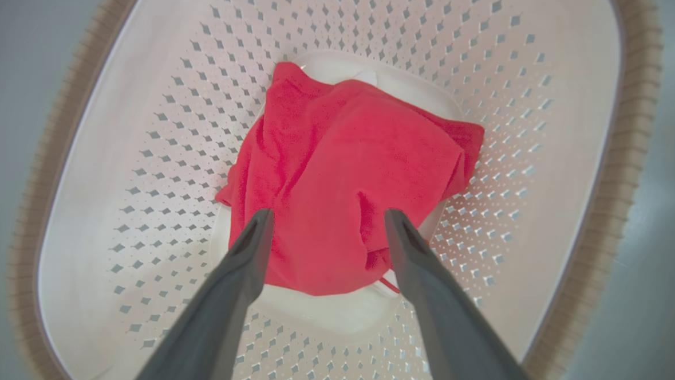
> From where this photo was taken, how far away is the garment located at 347,168?
~7.5 inches
> Looking at this photo, is pixel 589,93 or the basket located at 141,121 farther from where the picture was taken?
The basket located at 141,121
> Find the depth of pixel 41,312.
~5.2 inches
> How far from the camera would you say pixel 143,344 is?
~6.8 inches
> When you look at this picture and think about how far things are from the camera, which would you say is nearer, pixel 68,231 or pixel 333,362?
Pixel 68,231
> Give me the depth of pixel 125,109.
~5.9 inches
